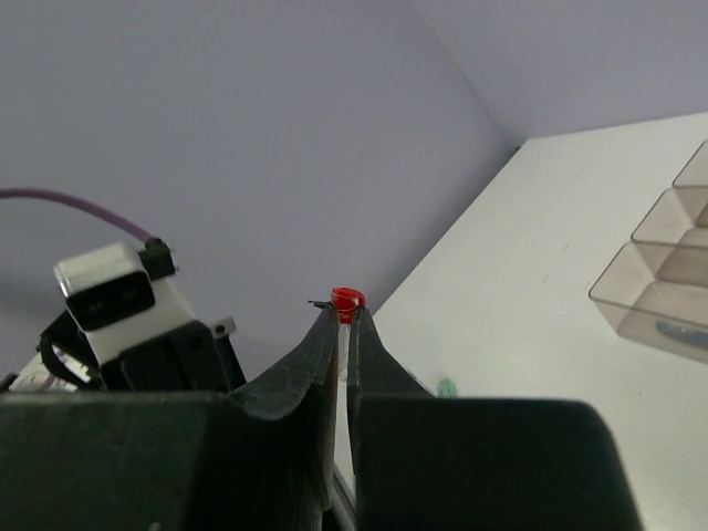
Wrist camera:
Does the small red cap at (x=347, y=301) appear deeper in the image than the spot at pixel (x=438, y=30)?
no
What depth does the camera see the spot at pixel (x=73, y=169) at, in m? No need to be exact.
0.65 meters
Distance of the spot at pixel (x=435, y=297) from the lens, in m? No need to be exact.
0.73 meters
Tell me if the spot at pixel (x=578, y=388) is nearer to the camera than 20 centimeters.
no
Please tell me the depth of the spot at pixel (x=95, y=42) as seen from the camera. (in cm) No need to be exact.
64 centimeters
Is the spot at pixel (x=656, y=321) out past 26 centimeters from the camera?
yes
